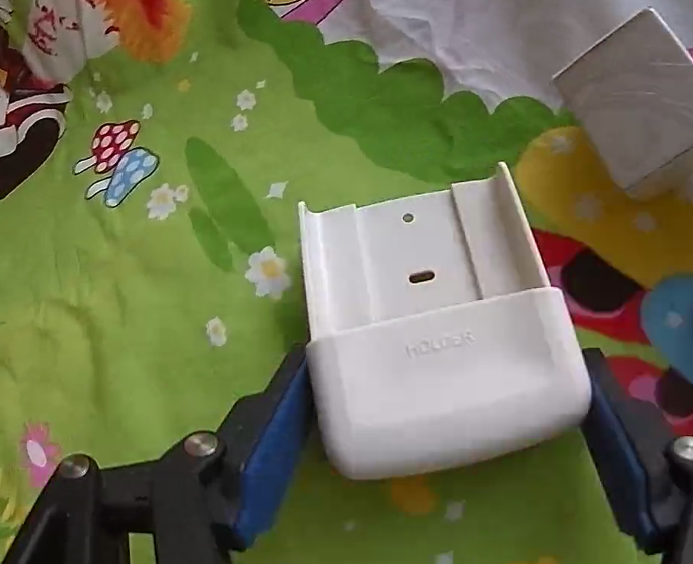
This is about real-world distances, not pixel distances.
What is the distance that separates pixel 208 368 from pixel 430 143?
112 millimetres

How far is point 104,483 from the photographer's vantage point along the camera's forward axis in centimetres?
7.9

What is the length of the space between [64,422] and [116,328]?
1.61 inches

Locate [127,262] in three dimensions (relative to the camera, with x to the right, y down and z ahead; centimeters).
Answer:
(-8.6, -0.5, 17.1)

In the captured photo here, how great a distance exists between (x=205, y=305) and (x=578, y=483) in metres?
0.124

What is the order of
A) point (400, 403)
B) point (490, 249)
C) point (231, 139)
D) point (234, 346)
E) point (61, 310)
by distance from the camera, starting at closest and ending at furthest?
point (400, 403) < point (490, 249) < point (234, 346) < point (61, 310) < point (231, 139)

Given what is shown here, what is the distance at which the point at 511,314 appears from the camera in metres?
0.095

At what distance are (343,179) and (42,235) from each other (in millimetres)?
150

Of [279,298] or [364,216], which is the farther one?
[279,298]

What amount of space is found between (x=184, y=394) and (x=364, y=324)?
0.067 meters

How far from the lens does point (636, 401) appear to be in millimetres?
81

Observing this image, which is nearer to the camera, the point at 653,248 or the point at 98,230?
the point at 653,248

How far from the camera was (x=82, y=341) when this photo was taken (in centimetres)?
15.7

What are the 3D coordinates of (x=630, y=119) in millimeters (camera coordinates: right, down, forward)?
(81, -46, 112)

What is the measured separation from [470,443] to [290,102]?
16.5cm

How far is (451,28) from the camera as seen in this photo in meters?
0.181

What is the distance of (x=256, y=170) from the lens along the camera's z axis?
18.2 cm

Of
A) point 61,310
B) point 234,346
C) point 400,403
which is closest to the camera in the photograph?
point 400,403

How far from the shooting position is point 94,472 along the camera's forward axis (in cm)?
7.8

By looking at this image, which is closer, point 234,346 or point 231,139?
point 234,346

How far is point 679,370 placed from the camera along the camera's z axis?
0.108 metres

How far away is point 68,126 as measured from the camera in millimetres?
236

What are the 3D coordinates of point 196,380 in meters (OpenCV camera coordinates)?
(-0.048, 0.031, 0.141)
